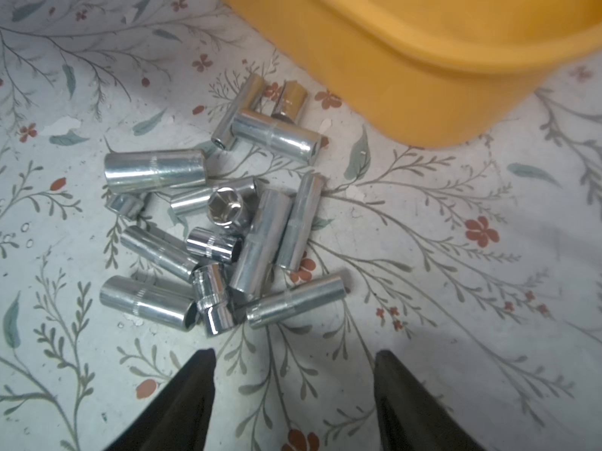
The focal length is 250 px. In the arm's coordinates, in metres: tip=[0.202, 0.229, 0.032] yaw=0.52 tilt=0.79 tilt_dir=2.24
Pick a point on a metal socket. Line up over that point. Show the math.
Metal socket: at (215, 234)
Where the gripper would land: (301, 354)
Gap right in the image: about -0.042 m
Gap up in the image: about 0.053 m
Image right, in the arm's axes = (cos(yaw), sin(yaw)) = (cos(0.52), sin(0.52)) = (0.868, 0.497)
Image up, in the arm's axes = (-sin(yaw), cos(yaw)) = (-0.497, 0.868)
Move = gap right * image right + gap up * image up = -0.042 * (0.868, 0.497) + 0.053 * (-0.497, 0.868) = (-0.063, 0.025) m
Goal = tip + move = (0.202, 0.229) + (-0.063, 0.025) = (0.139, 0.254) m
Distance to move = sqrt((-0.063)^2 + 0.025^2) = 0.068 m
Lined up before moving (within 0.02 m)? 0.068 >= 0.02, so no
